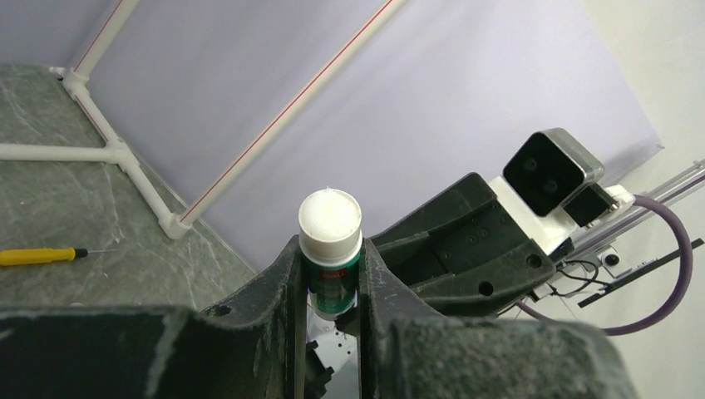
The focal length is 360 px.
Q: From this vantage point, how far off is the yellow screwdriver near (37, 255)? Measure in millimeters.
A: 476 millimeters.
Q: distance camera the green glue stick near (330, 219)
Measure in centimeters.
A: 9.9 centimeters.
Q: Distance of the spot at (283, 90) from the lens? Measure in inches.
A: 29.4 inches.
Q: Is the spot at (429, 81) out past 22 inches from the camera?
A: Yes.
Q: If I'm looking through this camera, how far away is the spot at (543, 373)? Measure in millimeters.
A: 31 millimeters.
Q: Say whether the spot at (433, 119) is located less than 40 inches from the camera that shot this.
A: Yes.
